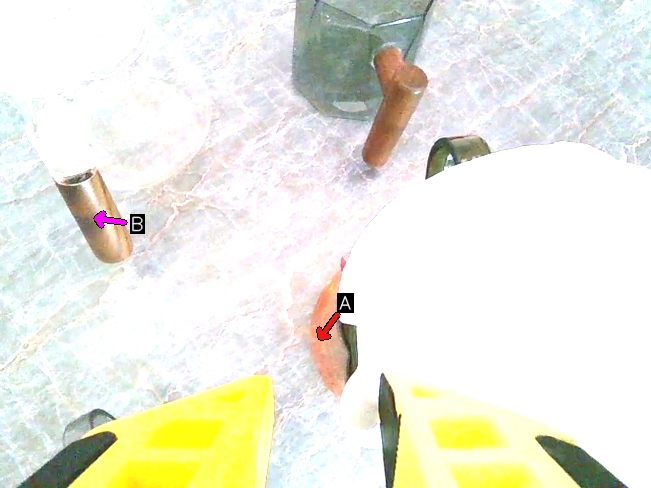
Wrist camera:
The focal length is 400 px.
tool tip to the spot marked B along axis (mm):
124
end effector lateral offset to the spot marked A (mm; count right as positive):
-3
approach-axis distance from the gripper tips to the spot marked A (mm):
144
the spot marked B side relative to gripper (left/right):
left
